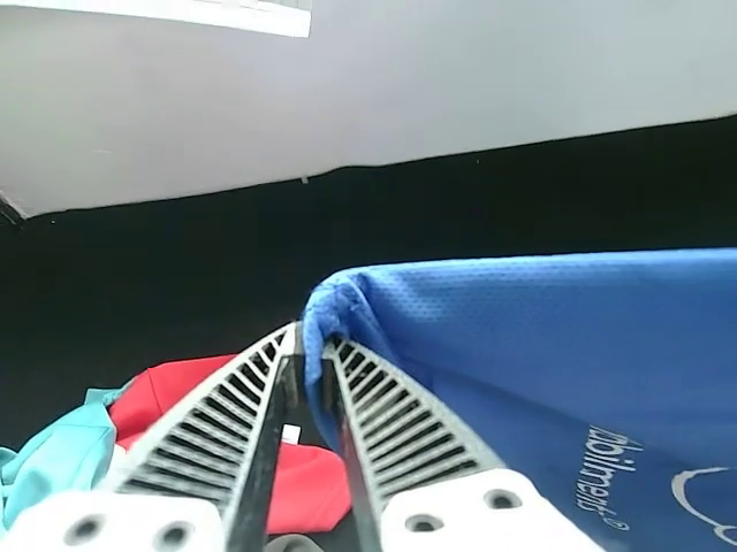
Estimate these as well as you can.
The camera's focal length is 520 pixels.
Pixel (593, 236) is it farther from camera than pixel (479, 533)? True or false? True
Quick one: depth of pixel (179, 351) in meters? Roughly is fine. 0.55
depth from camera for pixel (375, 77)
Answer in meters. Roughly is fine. 0.52
